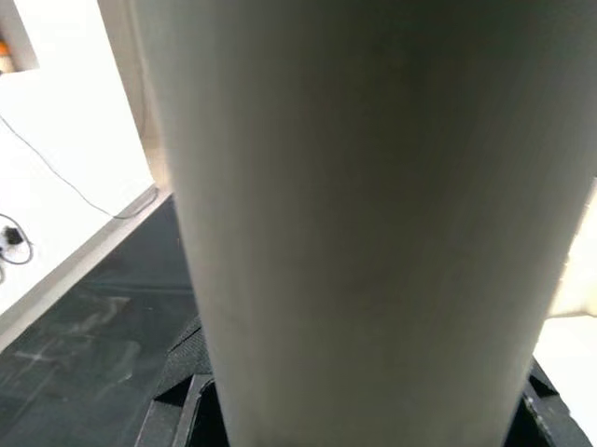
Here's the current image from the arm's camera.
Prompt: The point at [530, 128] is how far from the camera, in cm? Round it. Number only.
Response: 4

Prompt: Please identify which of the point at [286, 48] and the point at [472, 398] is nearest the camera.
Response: point at [286, 48]

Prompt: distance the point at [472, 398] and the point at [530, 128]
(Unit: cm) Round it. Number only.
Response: 4

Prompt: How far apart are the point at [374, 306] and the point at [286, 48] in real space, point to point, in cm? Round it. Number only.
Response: 3

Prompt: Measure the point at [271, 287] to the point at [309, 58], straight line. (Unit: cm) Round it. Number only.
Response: 3

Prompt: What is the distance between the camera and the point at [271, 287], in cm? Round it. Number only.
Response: 5

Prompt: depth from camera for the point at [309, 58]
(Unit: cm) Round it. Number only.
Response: 4

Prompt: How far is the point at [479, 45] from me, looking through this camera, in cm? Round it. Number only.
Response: 4

